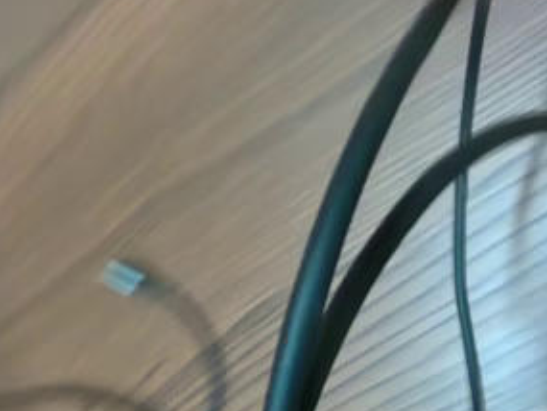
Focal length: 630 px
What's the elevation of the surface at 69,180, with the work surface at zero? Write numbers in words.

zero millimetres

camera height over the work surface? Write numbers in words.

three hundred thirty-seven millimetres

